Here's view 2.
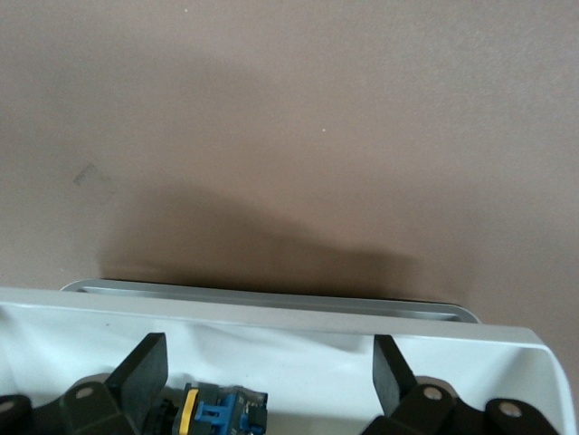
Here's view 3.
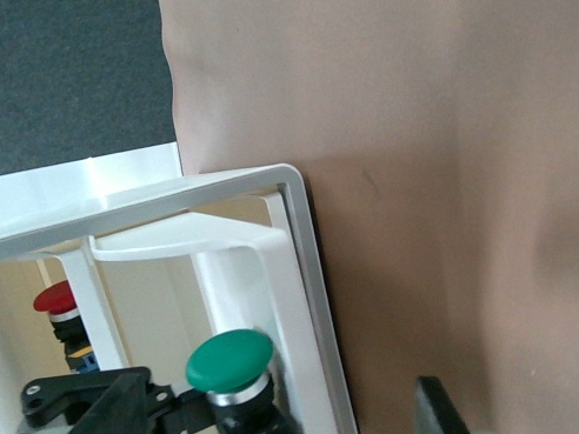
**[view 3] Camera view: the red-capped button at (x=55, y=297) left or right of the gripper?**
left

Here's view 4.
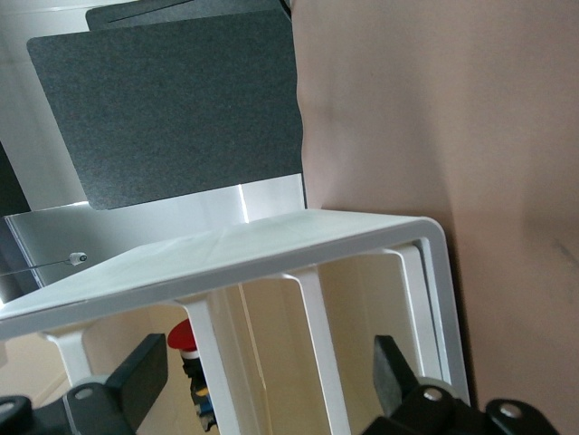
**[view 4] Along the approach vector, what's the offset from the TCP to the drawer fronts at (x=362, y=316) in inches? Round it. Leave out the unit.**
4

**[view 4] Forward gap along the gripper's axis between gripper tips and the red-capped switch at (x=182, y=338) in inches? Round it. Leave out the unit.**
3

